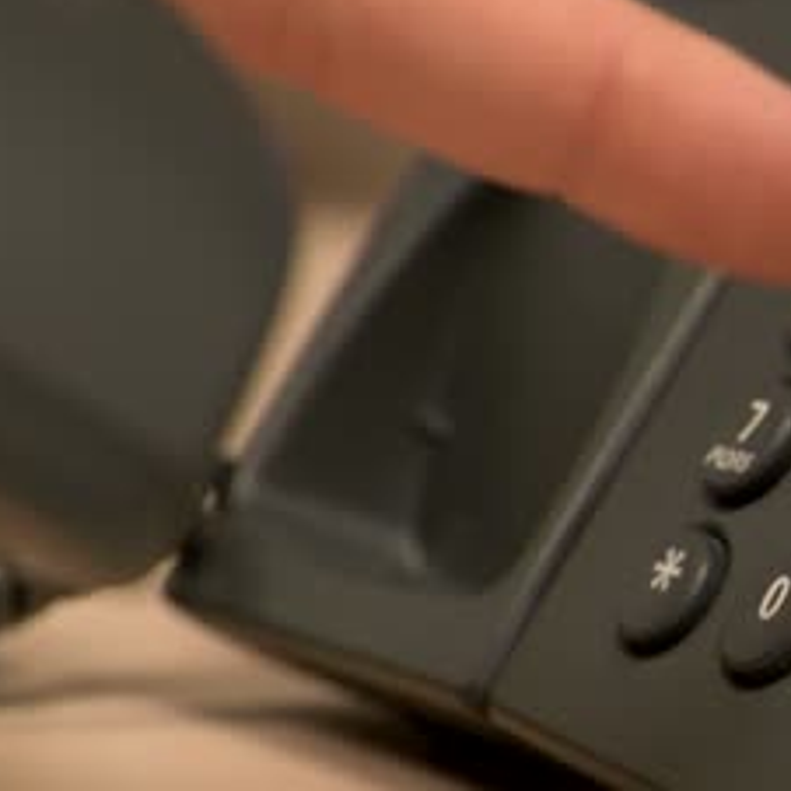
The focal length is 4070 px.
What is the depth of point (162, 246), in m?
0.295
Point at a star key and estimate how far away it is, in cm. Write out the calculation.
Location: (670, 589)
Endpoints: (628, 649), (712, 533)
Size in the image = √((712 − 628)² + (649 − 533)²) = 143 px
Real size ≈ 1.3 cm
Depth = focal length × real size / size in the image = 4070 × 1.3 / 143 = 37.0 cm
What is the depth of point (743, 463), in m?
0.369
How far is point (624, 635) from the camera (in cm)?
37.0
